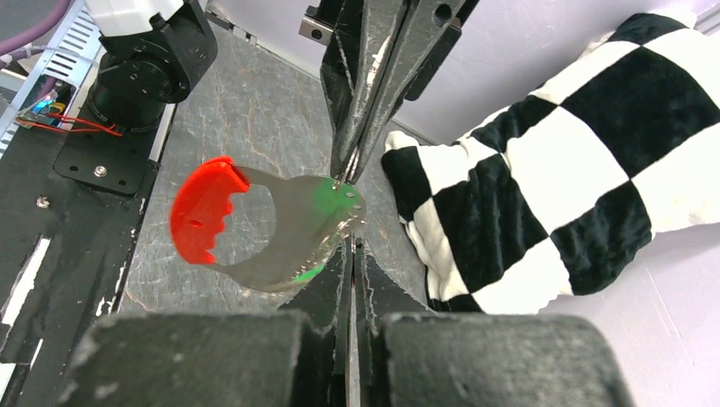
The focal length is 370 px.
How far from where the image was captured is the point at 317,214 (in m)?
0.169

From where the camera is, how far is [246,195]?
45.9cm

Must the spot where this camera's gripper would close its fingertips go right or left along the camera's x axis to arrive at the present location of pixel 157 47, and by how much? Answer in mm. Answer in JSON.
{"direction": "left", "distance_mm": 161}

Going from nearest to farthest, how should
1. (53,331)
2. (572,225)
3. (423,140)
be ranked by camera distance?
(53,331), (572,225), (423,140)

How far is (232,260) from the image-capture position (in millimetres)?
409

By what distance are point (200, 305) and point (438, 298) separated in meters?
0.356

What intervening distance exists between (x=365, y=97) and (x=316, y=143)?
433 millimetres

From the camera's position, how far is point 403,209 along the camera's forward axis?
628 mm

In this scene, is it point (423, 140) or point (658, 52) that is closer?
point (658, 52)

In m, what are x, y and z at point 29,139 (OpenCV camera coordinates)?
(-0.298, -0.059, 0.330)

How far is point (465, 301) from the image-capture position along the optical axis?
544mm

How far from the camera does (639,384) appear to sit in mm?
602

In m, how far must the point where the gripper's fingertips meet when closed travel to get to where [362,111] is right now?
0.057

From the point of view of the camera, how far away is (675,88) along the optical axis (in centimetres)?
51.9

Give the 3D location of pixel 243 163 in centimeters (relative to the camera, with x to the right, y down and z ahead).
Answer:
(-14.9, -5.4, 47.6)

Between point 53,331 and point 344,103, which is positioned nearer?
point 344,103

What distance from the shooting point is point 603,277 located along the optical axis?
560 mm

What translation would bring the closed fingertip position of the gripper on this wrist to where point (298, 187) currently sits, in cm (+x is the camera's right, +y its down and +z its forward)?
(-2.7, -2.5, 2.4)

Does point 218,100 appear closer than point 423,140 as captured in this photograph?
Yes

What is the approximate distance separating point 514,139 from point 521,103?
3.83 inches

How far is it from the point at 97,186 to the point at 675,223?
29.98 inches

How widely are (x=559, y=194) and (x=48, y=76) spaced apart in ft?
2.092

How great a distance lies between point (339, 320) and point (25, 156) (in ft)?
1.276

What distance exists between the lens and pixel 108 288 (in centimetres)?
32.3

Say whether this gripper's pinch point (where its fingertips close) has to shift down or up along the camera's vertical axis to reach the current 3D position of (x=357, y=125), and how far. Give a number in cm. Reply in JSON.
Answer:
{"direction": "up", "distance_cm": 5.0}

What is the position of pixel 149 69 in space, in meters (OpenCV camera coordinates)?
(-0.174, -0.113, 0.304)

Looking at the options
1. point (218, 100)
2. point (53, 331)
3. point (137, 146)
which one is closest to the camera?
point (53, 331)
